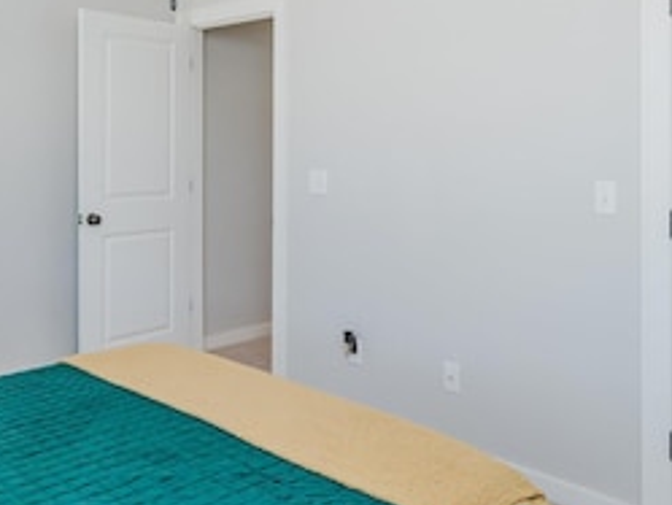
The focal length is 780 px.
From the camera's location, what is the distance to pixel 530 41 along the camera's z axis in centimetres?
294

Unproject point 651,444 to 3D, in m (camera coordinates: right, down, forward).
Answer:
(1.09, 0.65, 2.76)

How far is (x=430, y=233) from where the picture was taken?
337 cm

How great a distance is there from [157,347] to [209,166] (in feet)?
8.81

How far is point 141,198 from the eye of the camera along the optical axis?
13.8 feet

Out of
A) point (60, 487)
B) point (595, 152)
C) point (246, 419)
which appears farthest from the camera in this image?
point (595, 152)

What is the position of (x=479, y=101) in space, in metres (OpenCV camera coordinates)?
(0.58, -0.62, 3.12)

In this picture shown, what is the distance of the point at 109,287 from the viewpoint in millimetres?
4128

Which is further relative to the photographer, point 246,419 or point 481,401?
point 481,401

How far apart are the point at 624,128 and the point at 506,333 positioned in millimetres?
925

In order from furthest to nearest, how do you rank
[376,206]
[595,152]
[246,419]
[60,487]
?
1. [376,206]
2. [595,152]
3. [246,419]
4. [60,487]

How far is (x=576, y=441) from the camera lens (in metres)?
2.97

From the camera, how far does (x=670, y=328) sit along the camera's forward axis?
267 centimetres

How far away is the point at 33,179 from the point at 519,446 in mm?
2704

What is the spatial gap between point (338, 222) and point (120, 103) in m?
1.37

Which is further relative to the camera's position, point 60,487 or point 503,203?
point 503,203

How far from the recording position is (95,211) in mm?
4022

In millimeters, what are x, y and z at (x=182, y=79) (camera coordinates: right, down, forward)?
(-876, -990, 4336)

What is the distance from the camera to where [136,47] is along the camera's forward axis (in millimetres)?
4100

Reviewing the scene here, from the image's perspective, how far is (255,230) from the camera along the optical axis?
5.52 m

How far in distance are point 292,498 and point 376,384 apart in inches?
82.7

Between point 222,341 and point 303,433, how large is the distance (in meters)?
3.48

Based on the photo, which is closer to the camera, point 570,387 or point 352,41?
point 570,387
